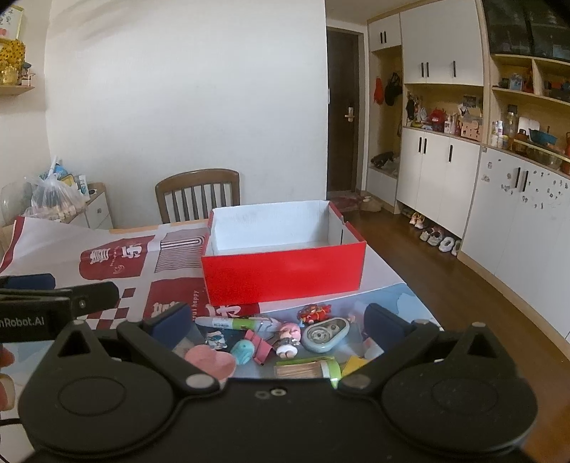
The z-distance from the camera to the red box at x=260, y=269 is 42.3 cm.
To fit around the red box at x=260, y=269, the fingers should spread 27.1 cm.
